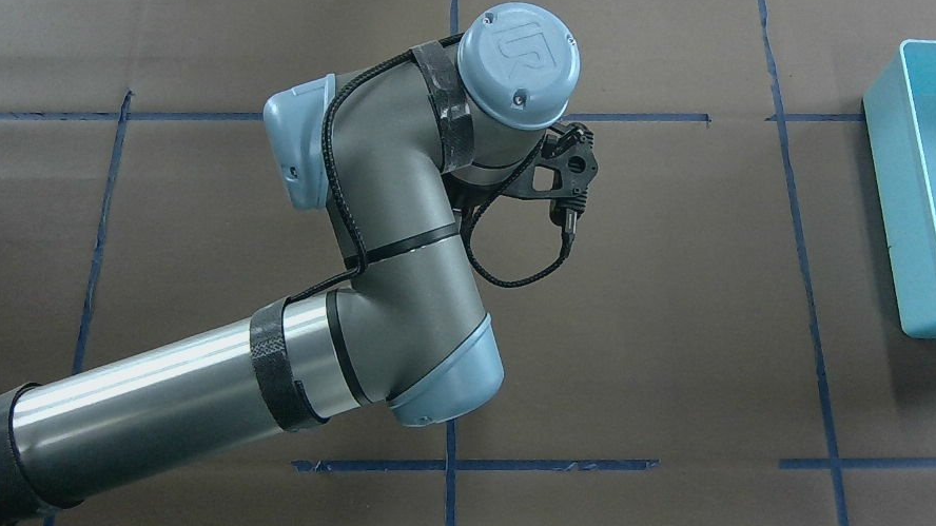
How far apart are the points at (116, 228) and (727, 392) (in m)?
0.707
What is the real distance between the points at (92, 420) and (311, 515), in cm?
36.6
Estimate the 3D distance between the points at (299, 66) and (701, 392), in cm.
60.8
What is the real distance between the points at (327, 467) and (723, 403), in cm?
42.2
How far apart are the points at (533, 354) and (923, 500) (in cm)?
42.0
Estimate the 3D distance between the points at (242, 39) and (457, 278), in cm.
61.9
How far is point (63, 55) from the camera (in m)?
0.929
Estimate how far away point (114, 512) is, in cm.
73.7
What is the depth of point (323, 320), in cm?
43.9
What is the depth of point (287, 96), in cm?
43.8
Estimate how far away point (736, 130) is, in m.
0.894
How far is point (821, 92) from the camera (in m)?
0.916
